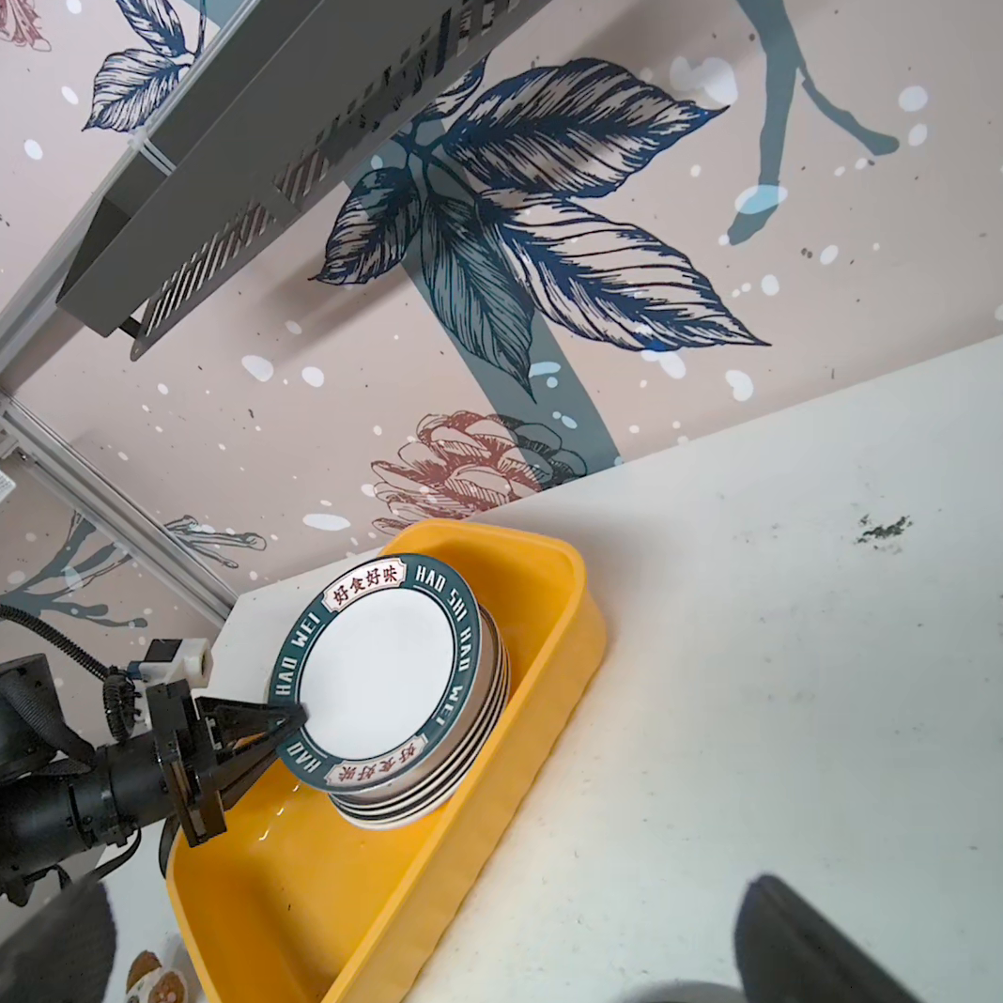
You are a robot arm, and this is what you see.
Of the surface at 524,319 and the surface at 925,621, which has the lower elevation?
the surface at 925,621
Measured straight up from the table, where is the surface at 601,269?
6.0 inches
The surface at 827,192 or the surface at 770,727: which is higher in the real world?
the surface at 827,192
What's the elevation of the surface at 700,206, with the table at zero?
6.2 inches
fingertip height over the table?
10.7 inches
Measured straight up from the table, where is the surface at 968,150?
4.4 inches
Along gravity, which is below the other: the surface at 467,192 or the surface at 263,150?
the surface at 467,192
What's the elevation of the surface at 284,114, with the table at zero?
14.2 inches
